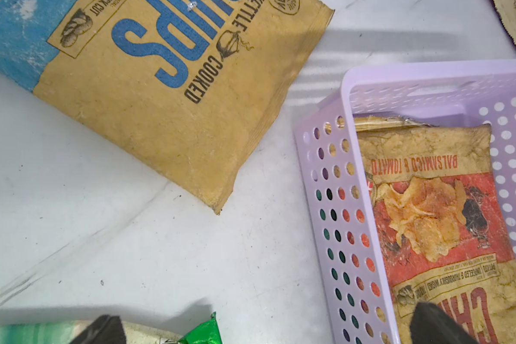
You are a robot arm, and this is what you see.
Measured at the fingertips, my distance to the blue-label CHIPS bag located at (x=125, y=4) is 0.197 m.
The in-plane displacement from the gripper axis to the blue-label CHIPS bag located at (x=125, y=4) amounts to 0.084 m to the left and 0.087 m up.
